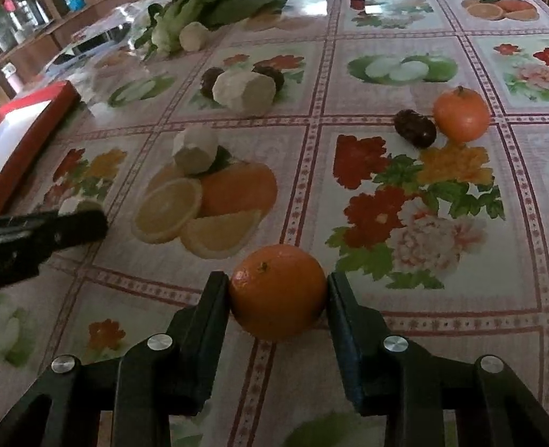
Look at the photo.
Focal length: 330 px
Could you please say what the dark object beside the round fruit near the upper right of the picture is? It is a small, dark brown, oval object with a shiny, wrinkled surface that looks like a date.
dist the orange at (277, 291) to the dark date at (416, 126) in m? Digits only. 0.119
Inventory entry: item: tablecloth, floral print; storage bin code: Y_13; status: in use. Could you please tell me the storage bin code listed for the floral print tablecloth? The storage bin code listed for the tablecloth is Y_13.
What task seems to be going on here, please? The gripper seems to be picking up or placing a small orange fruit on a table with a patterned cover.
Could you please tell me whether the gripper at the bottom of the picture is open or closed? Partly open, around a fruit
